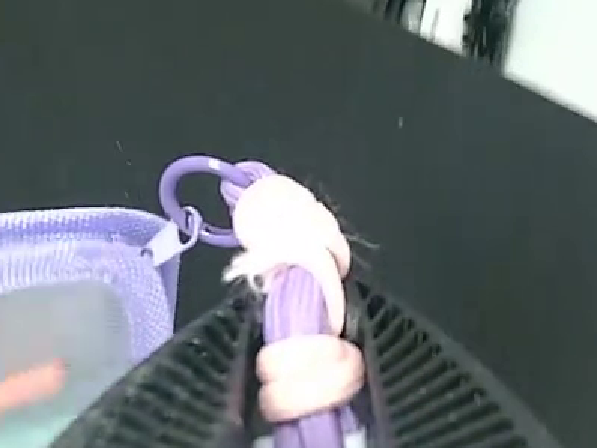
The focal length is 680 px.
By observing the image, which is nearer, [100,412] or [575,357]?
[100,412]

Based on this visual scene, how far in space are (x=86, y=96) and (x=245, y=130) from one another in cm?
7.0

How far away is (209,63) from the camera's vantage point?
1.056ft

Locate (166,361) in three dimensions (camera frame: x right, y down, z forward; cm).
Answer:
(-1.9, 2.0, 10.5)

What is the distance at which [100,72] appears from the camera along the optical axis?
30.8 centimetres

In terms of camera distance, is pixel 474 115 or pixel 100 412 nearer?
pixel 100 412

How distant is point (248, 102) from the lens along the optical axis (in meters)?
0.321

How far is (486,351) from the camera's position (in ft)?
1.049

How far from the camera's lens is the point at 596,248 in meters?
0.352

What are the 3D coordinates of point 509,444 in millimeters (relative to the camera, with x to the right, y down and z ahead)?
(27, 29, 89)

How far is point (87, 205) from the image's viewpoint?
29.1 cm

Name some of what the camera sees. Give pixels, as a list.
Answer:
- purple ring (193, 191)
- purple pull cord (287, 232)

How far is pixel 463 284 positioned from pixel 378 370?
9.05 inches

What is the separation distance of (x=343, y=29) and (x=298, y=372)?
27.0cm

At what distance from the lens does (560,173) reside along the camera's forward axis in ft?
1.174

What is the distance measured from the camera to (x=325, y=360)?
107 millimetres

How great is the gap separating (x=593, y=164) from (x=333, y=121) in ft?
0.497
